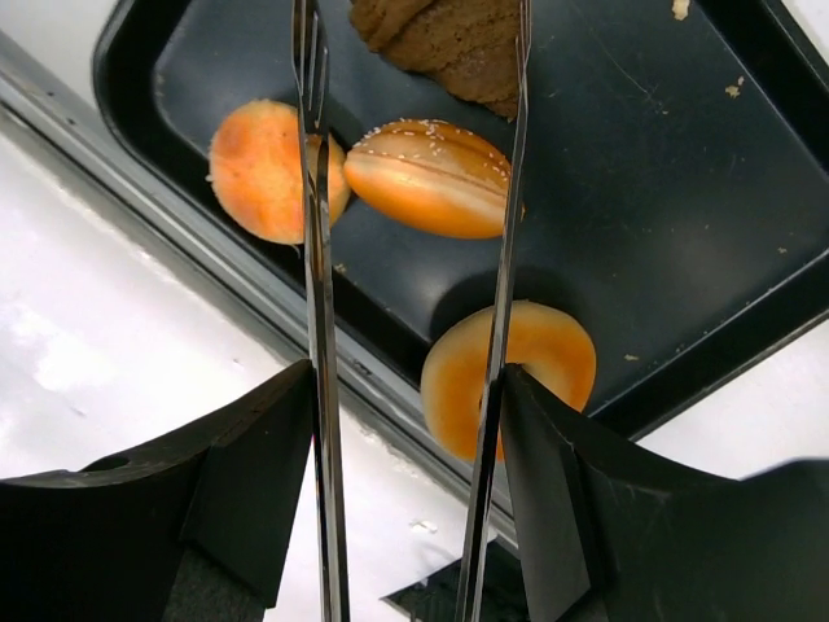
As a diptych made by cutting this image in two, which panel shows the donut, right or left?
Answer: Right
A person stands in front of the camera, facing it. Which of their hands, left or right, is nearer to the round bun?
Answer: Right
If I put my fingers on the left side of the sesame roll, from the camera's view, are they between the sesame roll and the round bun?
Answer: Yes
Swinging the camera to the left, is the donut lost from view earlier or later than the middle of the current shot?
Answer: Earlier
